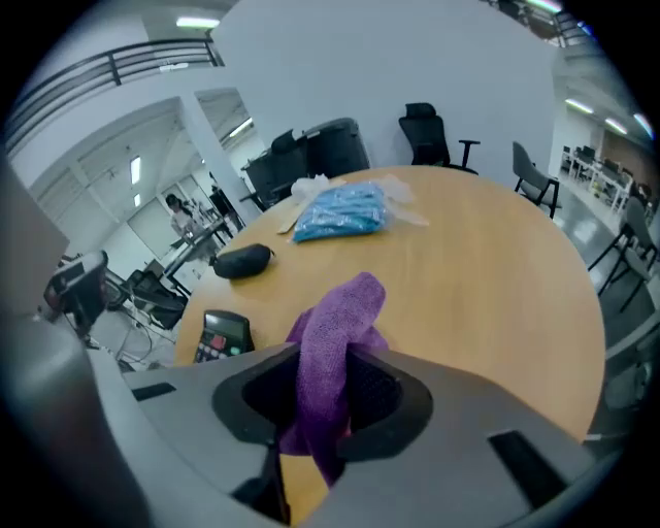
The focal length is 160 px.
Q1. How far into the scene is the spot at [226, 266], counting from the camera? Use a full sentence.
A1. The camera sees the spot at [226, 266] at a depth of 12.1 inches.

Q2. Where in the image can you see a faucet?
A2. I don't see the faucet anywhere in the frame.

Q3. Locate any cloth with one point.
A3. [332, 341]

Q4. Need the farther of the spot at [254, 185] and the spot at [353, 251] from the camera. Use a full sentence.
A4. In terms of distance to the camera, between the spot at [254, 185] and the spot at [353, 251] the larger belongs to the spot at [254, 185].

